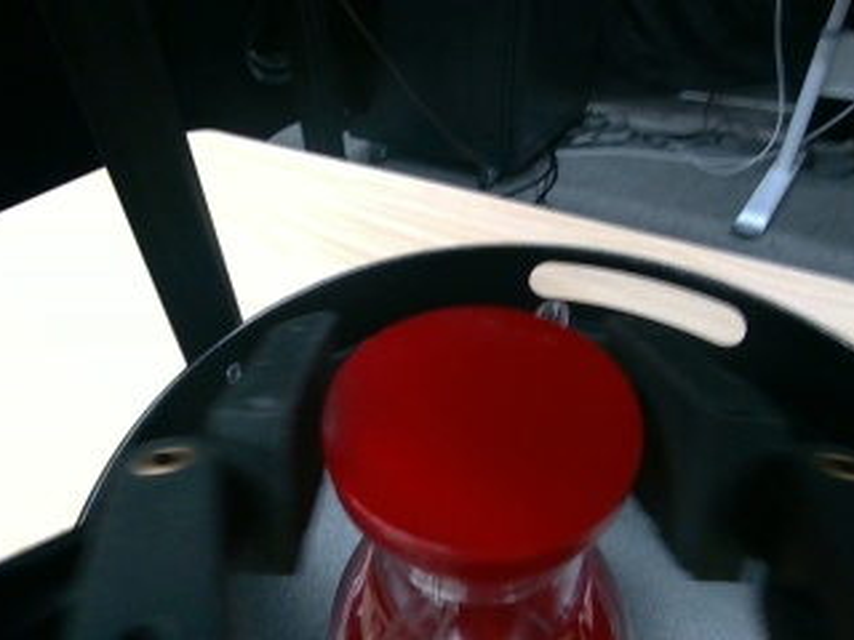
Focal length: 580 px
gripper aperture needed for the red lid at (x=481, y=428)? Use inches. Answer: The red lid at (x=481, y=428) measures 1.5 inches across.
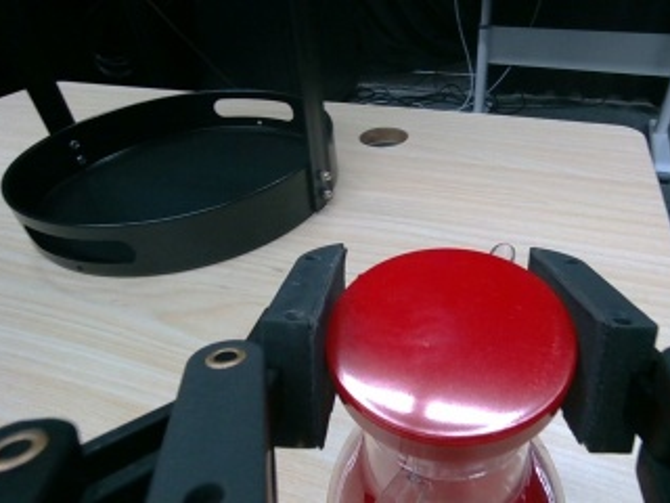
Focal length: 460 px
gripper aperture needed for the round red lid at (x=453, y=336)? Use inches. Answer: The round red lid at (x=453, y=336) measures 1.5 inches across.
